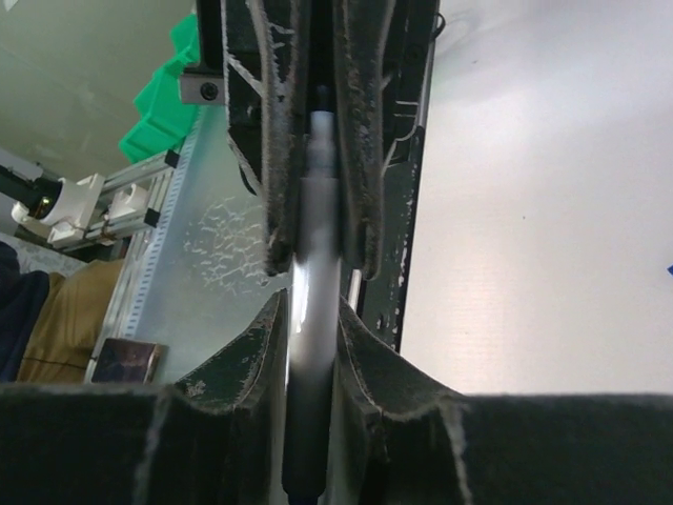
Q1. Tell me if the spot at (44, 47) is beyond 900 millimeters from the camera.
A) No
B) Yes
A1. B

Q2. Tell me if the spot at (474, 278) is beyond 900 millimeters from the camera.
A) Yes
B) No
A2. B

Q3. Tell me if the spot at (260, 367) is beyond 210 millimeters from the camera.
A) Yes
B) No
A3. B

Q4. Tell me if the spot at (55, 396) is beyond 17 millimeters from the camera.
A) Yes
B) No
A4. A

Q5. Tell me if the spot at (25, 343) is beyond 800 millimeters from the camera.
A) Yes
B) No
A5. A

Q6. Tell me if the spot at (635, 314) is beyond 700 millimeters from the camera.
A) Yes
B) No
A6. B

